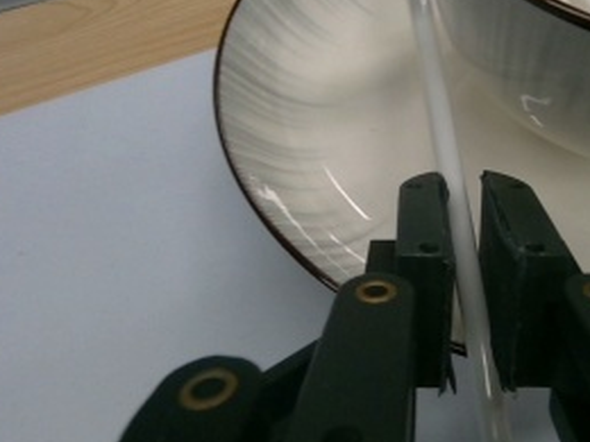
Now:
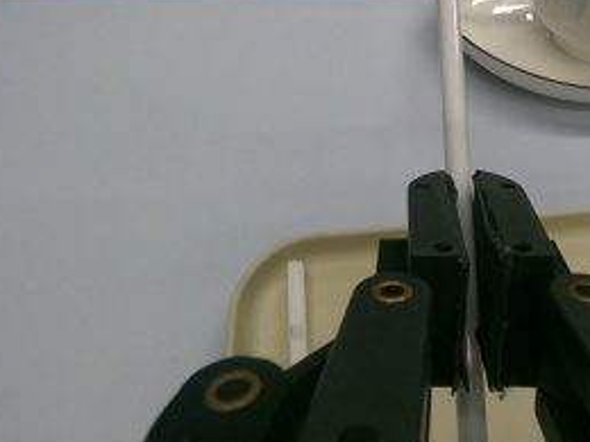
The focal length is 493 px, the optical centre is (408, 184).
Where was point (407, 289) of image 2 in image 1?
on the gripper
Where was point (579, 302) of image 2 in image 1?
on the gripper
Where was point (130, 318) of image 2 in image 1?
out of view
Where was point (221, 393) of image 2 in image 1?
on the gripper
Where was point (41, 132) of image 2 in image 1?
out of view
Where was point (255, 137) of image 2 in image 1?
out of view
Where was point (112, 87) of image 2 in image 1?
out of view
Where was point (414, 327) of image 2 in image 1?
on the gripper
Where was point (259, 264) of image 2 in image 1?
out of view
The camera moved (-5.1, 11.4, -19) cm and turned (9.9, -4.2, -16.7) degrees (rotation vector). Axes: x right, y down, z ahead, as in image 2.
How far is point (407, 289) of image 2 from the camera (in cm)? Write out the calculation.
In image 1: it moves with the camera, so can't triangulate
Estimated depth ≈ 7.2 cm
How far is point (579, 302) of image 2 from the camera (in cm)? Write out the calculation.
In image 1: it moves with the camera, so can't triangulate
Estimated depth ≈ 6.9 cm
